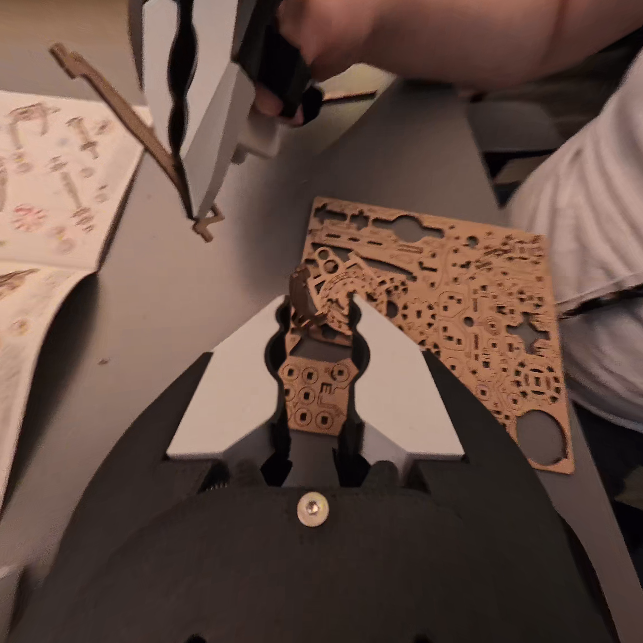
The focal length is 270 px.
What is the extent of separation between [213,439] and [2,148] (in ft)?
1.010

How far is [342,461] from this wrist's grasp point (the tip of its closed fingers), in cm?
9.6

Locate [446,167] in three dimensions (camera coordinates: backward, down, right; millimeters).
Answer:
(-227, -130, 105)

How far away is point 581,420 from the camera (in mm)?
301

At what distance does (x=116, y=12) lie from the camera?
0.266 metres

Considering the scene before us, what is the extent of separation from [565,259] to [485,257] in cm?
10.5

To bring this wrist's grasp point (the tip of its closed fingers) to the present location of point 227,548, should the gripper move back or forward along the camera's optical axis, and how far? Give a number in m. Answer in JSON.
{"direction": "back", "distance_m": 0.107}

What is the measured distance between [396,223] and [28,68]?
34.8cm

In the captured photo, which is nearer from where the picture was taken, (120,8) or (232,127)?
(232,127)

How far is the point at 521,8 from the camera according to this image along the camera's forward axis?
21.9 cm

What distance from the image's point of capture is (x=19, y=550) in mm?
134

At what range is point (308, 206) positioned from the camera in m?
0.208

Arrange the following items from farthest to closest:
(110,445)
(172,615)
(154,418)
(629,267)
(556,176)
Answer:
1. (556,176)
2. (629,267)
3. (110,445)
4. (154,418)
5. (172,615)

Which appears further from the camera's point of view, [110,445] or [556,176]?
[556,176]

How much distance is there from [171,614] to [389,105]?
12.87 inches

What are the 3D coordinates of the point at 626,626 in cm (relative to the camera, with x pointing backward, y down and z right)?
(-13.8, 15.6, 15.6)

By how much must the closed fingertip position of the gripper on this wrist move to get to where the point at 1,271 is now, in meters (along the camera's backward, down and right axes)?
(-0.017, -0.017, -0.201)

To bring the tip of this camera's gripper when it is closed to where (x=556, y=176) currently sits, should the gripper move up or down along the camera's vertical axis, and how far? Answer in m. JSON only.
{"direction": "up", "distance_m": 0.128}

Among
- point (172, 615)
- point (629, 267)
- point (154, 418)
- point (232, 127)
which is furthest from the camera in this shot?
point (629, 267)

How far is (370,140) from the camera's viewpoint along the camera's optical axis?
23.2 centimetres

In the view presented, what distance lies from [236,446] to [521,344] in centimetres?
19.2

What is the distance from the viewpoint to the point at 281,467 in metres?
0.152

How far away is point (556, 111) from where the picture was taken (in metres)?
1.308

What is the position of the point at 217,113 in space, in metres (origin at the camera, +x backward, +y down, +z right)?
(-0.117, -0.091, -0.045)

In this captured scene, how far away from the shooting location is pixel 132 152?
0.214 m

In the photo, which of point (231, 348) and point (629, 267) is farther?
point (629, 267)

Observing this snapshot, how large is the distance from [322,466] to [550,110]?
1940 millimetres
